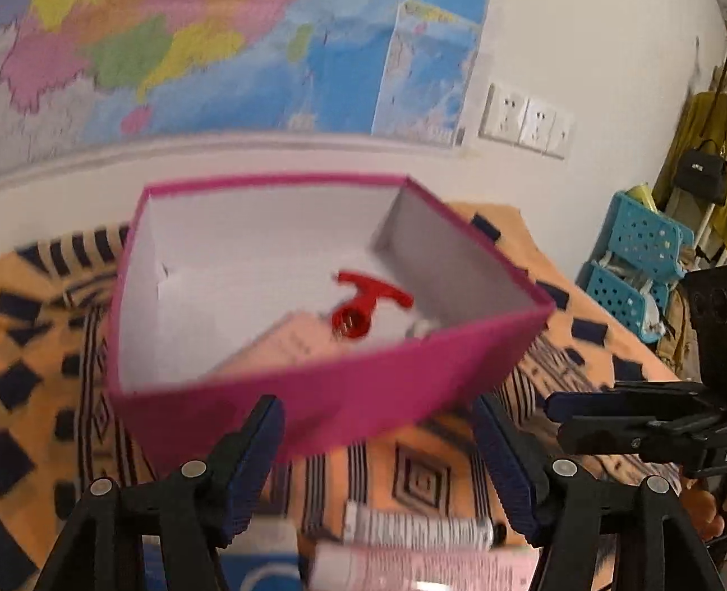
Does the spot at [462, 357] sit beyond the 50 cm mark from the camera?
No.
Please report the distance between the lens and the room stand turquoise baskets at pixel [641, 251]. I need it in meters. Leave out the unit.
0.698
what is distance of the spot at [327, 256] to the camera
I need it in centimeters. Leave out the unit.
41.4
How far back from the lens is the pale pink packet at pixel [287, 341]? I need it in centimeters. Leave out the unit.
27.1
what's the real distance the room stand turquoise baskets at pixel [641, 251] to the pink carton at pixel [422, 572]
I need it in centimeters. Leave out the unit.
94.1
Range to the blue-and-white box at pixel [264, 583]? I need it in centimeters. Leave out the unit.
12.5
